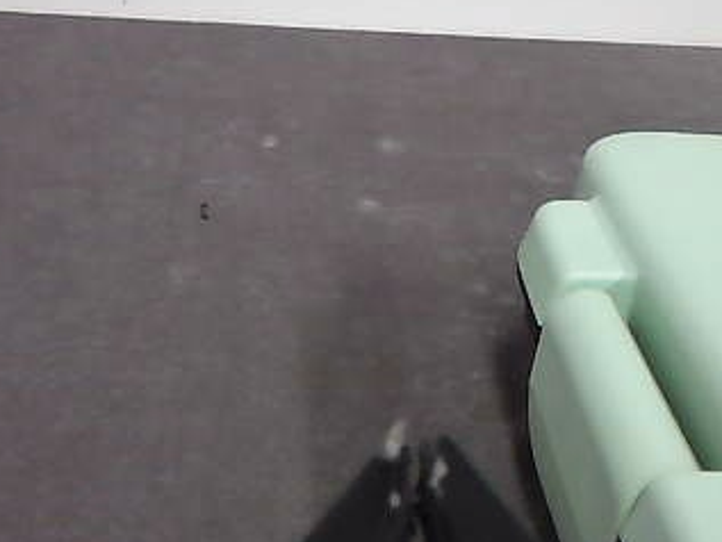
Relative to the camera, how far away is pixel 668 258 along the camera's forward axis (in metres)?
0.28

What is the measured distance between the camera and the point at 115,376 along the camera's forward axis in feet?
1.18

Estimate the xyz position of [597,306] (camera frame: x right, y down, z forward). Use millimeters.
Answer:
(65, 10, 280)

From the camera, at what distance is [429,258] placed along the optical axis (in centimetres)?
44.3

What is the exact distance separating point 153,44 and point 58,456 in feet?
1.26

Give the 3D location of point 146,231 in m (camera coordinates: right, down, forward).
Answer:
(-0.091, -0.017, 0.449)

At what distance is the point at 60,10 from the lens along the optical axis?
0.69 meters

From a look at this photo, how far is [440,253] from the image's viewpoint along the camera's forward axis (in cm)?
44.8

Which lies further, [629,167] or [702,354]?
[629,167]

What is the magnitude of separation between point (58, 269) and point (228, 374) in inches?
3.79

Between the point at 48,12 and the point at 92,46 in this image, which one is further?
the point at 48,12

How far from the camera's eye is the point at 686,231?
29.3 cm

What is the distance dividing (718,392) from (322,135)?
344mm

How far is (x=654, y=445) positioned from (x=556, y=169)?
0.32 meters

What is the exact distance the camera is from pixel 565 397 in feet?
0.89

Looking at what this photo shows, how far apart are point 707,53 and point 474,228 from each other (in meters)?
0.34

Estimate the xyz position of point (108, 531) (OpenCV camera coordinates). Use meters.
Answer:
(-0.071, 0.074, 0.301)

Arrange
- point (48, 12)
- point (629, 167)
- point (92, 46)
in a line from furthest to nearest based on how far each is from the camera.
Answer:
1. point (48, 12)
2. point (92, 46)
3. point (629, 167)

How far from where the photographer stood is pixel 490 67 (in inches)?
26.07

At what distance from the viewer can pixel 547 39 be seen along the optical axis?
28.30 inches

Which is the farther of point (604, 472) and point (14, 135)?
point (14, 135)

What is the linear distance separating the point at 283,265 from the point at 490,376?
0.348 feet

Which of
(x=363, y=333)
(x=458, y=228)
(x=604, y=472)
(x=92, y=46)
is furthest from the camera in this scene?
(x=92, y=46)
